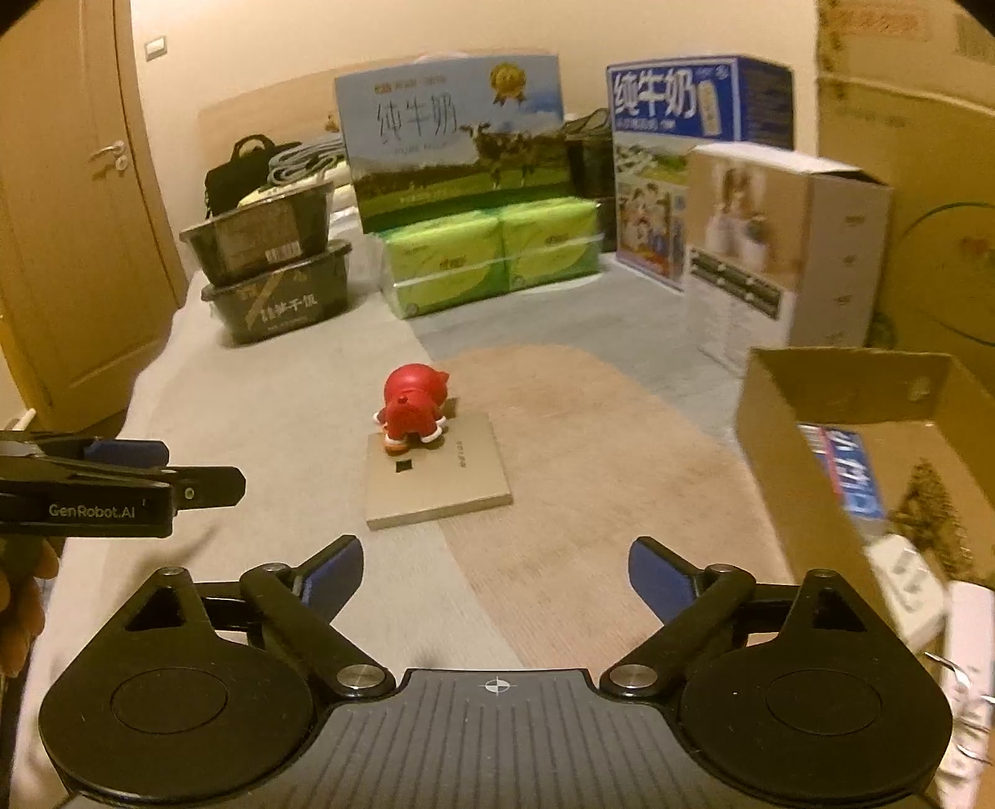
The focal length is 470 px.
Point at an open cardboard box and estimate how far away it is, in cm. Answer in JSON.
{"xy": [808, 399], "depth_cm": 27.2}
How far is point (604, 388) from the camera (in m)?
0.36
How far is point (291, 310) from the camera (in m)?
0.52
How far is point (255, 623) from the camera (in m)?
0.08
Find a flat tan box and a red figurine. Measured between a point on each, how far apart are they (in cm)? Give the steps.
Flat tan box: at (439, 483), depth ≈ 28.2 cm
Red figurine: at (411, 405), depth ≈ 29.5 cm
Difference in the image plane ≈ 5.2 cm
Depth difference = 29.5 − 28.2 = 1.3 cm
Straight-line distance = √(difference in the image plane² + depth difference²) = √(5.2² + 1.3²) = 5.4 cm
